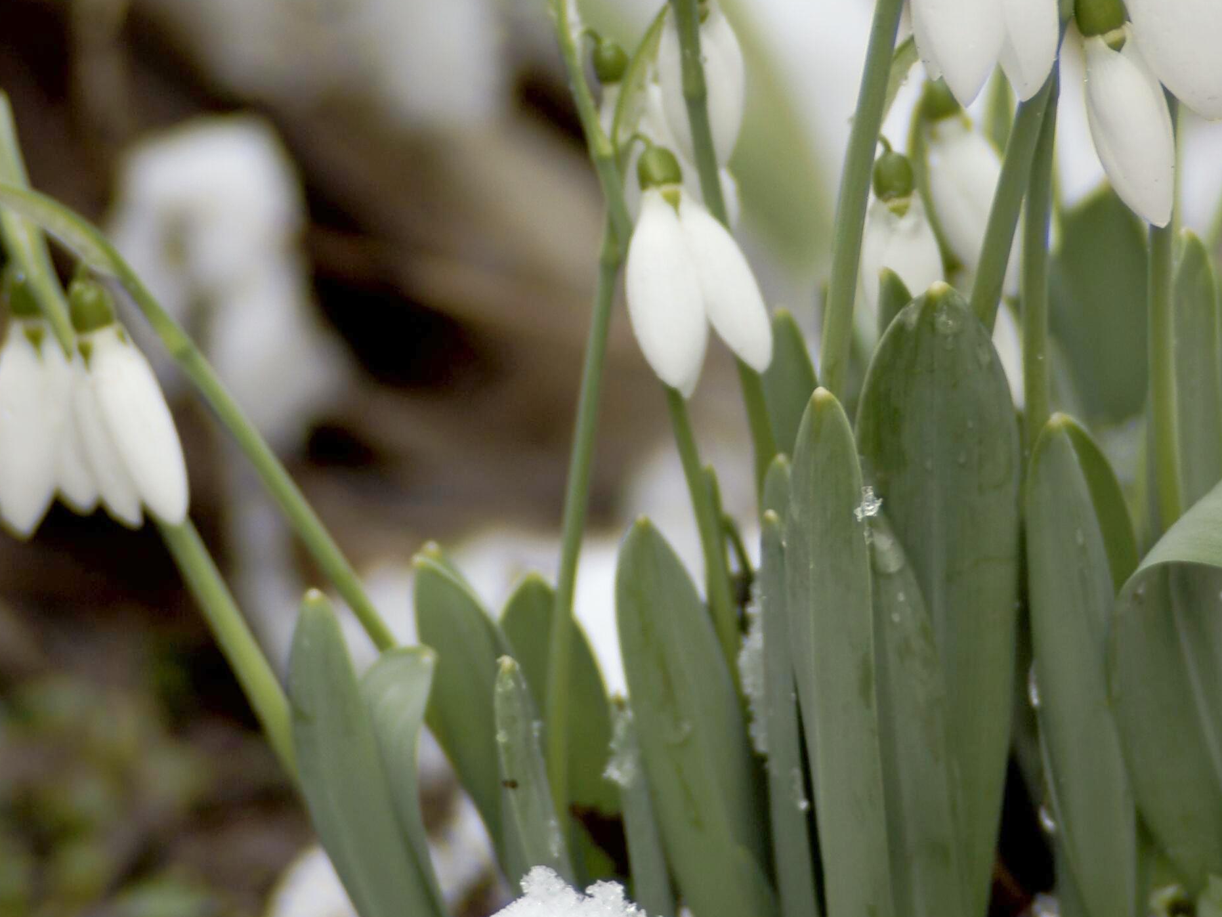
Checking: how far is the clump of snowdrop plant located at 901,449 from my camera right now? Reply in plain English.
0.202 m.

